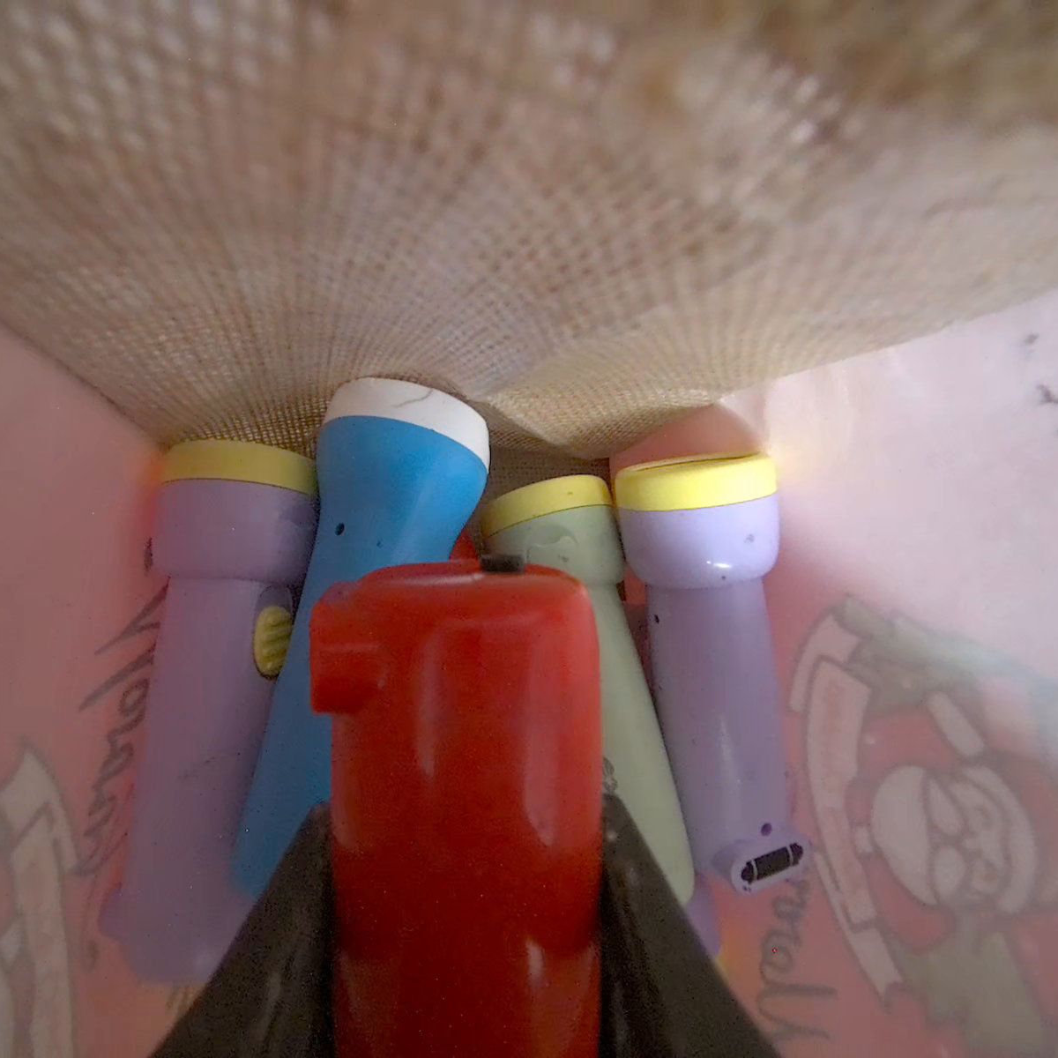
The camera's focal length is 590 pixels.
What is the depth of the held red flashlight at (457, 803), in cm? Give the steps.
Actual size ≈ 3.2 cm
Edges: (331, 806), (601, 800)
Size in the image = √((601 − 331)² + (806 − 800)²) = 270 px
Depth = focal length × actual size ÷ size in the image = 590 × 3.2 ÷ 270 = 7.0 cm
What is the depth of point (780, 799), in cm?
17.3
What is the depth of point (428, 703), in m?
0.064
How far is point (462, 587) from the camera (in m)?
0.068
